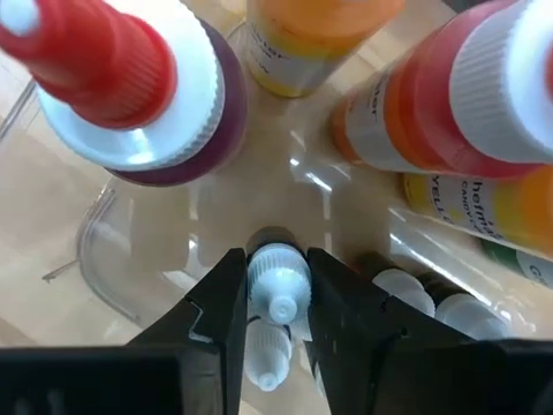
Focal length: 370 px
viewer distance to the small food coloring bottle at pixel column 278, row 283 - 9 centimeters
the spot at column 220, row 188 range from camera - 15 centimeters
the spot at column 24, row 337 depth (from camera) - 15 centimeters
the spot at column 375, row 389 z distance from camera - 7 centimeters
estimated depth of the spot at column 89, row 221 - 15 centimeters
